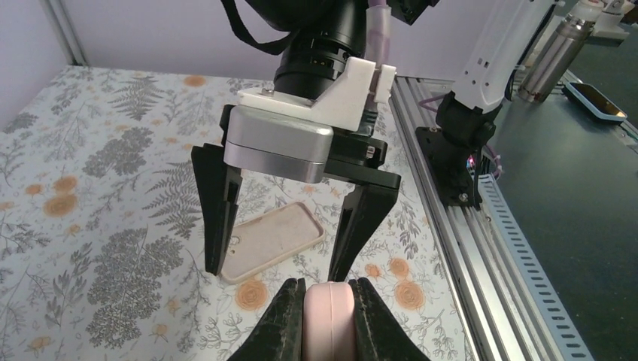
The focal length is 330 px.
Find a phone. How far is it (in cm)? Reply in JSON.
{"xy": [603, 112], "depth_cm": 77.8}
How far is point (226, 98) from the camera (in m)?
0.676
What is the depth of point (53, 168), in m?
0.497
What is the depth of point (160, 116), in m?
0.610
